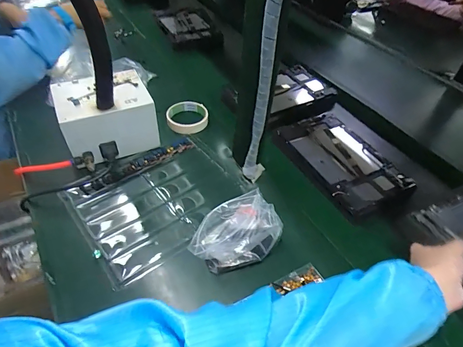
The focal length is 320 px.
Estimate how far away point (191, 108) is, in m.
0.678
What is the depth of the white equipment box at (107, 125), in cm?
60.6
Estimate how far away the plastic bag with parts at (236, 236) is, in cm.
46.9
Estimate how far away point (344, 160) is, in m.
0.614
